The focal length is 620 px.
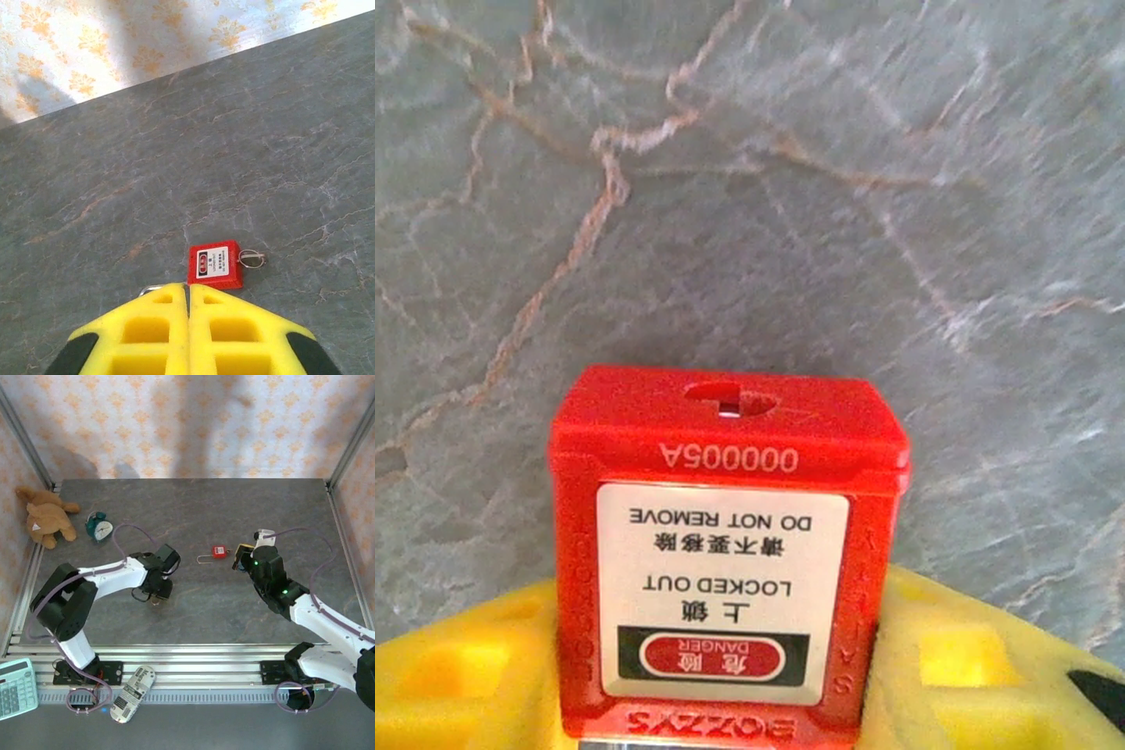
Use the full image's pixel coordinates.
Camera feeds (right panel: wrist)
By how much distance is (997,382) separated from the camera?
0.091 metres

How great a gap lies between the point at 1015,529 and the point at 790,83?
0.073m

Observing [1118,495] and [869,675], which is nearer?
[869,675]

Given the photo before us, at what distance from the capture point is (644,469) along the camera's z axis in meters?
0.067

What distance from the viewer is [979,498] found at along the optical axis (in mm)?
95

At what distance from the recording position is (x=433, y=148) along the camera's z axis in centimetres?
7.9

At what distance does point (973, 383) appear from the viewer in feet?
0.298

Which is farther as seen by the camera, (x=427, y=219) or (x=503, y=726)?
(x=427, y=219)

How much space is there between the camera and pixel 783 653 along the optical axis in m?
0.075

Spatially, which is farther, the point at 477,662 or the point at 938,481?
the point at 938,481

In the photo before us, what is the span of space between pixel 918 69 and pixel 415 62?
0.065 m

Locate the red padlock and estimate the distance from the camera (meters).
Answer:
(727, 516), 0.069 meters

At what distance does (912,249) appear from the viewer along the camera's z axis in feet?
0.281

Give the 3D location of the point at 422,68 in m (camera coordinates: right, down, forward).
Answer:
(-0.043, -0.040, 0.077)

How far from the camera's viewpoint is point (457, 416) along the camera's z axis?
8.8cm

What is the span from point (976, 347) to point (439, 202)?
0.254 ft

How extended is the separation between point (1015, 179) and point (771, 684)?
0.073m

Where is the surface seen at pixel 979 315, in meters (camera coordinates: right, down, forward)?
(0.032, -0.008, 0.088)
